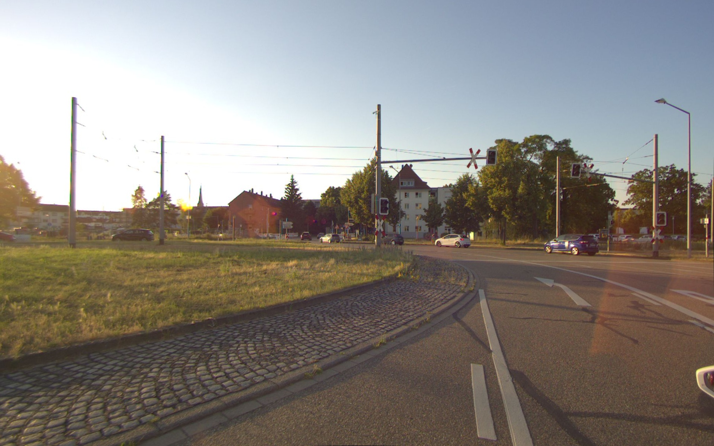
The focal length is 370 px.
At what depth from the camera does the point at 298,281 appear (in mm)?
7911

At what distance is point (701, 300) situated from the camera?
7912 mm

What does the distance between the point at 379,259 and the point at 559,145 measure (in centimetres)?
3989

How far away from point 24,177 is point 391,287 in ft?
236

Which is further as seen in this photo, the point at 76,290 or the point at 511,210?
the point at 511,210

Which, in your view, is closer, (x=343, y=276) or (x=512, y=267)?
(x=343, y=276)

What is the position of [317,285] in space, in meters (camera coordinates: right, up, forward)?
(-0.88, -1.20, 7.62)

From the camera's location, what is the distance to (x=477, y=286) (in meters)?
9.17

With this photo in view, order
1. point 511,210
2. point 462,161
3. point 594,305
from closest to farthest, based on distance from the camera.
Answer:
point 594,305 → point 462,161 → point 511,210

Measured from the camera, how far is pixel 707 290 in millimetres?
9225

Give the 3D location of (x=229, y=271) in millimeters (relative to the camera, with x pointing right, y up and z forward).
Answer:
(-3415, -1160, 9591)

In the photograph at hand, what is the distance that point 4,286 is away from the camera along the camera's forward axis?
6527 mm

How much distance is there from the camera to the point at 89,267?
9593 millimetres

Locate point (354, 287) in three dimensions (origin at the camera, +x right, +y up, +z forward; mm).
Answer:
(-107, -1285, 7970)

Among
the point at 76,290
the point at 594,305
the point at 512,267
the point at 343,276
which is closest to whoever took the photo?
the point at 76,290

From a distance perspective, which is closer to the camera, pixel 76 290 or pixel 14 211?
pixel 76 290

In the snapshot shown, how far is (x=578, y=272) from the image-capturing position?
12.5 meters

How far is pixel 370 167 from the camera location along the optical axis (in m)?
54.5

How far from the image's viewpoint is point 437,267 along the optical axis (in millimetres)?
12444

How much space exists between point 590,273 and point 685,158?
20.1m

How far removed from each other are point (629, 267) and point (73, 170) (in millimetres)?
28832

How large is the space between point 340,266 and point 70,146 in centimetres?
2012

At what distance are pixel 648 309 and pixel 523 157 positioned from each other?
122 ft
